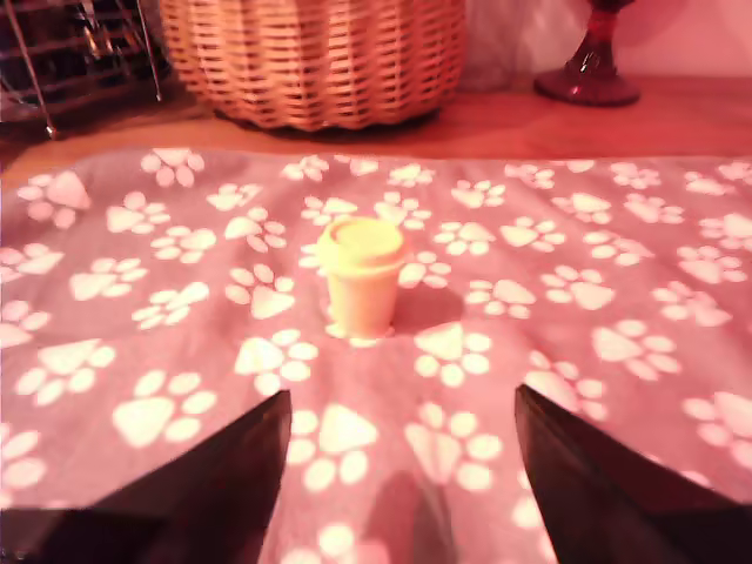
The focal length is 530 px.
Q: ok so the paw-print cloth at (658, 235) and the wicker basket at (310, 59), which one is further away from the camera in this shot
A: wicker basket
